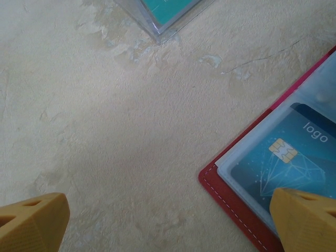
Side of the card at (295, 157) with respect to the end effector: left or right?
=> right
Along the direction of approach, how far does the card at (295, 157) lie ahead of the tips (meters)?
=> roughly 0.013 meters
